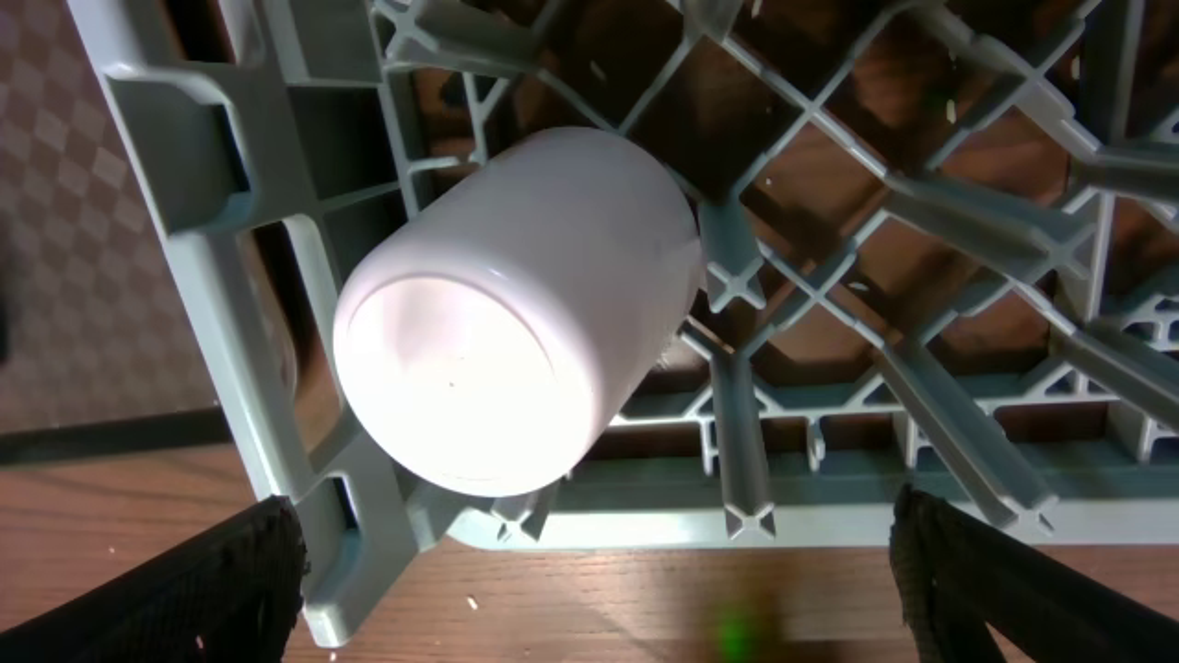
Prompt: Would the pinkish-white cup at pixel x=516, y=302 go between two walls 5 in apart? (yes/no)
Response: Yes

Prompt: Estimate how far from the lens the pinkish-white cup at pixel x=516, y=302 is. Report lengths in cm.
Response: Around 10.1 cm

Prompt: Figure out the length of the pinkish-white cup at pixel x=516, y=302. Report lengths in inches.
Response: Around 3.8 in

